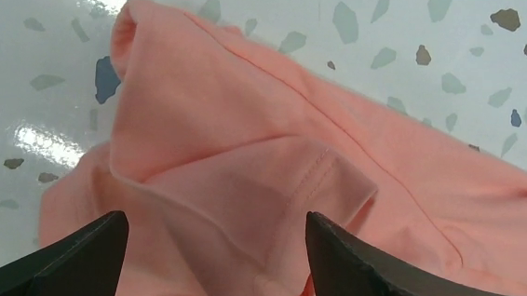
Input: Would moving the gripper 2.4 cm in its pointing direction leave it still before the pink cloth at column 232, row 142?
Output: yes
